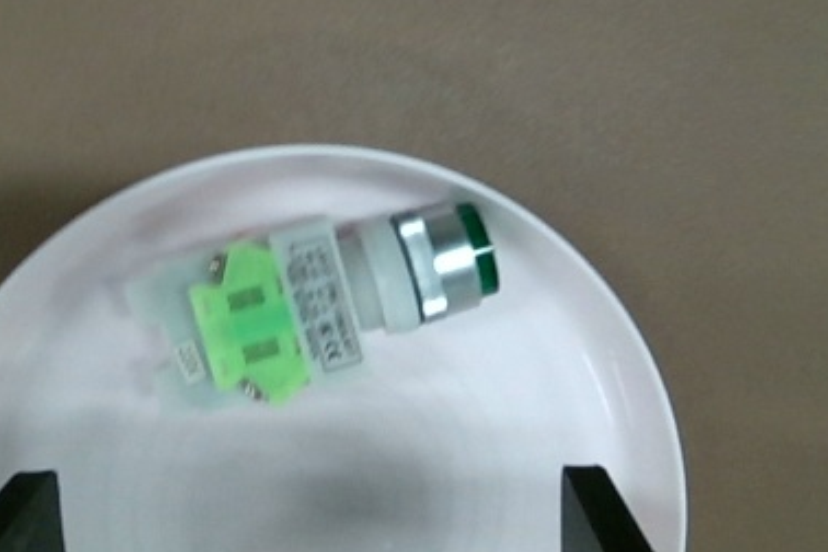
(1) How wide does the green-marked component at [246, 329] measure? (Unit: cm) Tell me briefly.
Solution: The green-marked component at [246, 329]: about 2.0 cm.
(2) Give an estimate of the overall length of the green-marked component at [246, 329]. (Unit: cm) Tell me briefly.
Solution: I make the green-marked component at [246, 329] about 3.5 cm.
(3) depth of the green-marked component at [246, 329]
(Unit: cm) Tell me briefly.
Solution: I'd estimate 18.4 cm.
